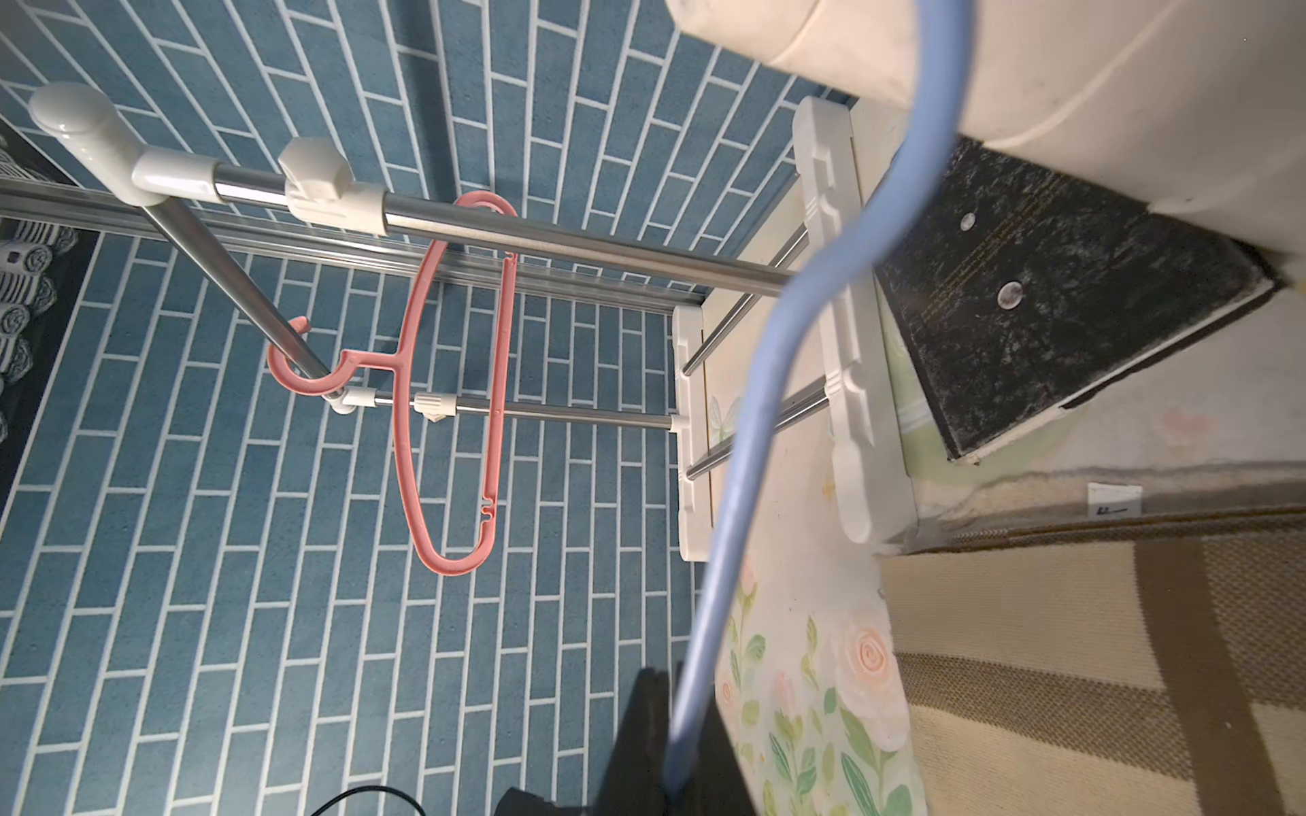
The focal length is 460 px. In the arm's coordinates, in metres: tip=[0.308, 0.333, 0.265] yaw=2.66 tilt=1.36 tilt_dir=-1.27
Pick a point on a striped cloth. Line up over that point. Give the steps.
Striped cloth: at (1104, 667)
Spot straight below the gripper: (1302, 648)
Gap right in the picture: about -0.061 m
Gap up in the picture: about -0.015 m
Picture right, in the arm's axes = (cos(yaw), sin(yaw)) = (cos(2.66), sin(2.66)) = (-0.886, 0.463)
Picture up, in the arm's axes = (-sin(yaw), cos(yaw)) = (-0.463, -0.886)
Move = gap right * picture right + gap up * picture up = -0.061 * (-0.886, 0.463) + (-0.015) * (-0.463, -0.886) = (0.061, -0.015) m
Target = tip + move = (0.308, 0.333) + (0.061, -0.015) = (0.369, 0.318) m
Distance to move = sqrt(0.061^2 + (-0.015)^2) = 0.063 m
Lined up to begin with (within 0.02 m)? 0.063 >= 0.02, so no
